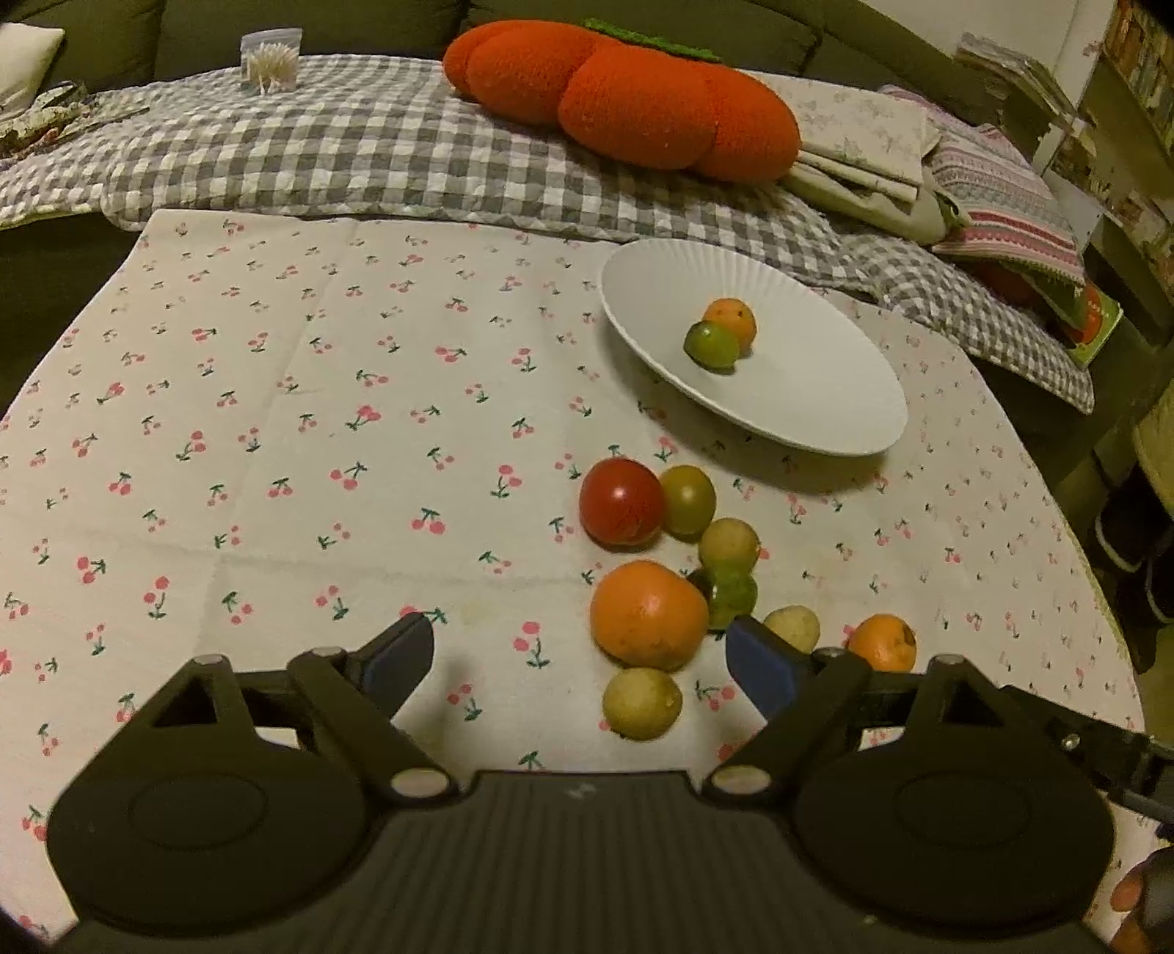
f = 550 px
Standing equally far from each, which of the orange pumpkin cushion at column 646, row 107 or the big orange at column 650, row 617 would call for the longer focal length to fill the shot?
the big orange

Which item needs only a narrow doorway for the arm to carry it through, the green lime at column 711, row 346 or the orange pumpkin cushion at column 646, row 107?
the green lime

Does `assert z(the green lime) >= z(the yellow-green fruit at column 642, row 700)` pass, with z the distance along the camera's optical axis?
yes

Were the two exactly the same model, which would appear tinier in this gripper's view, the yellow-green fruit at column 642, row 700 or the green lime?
the green lime

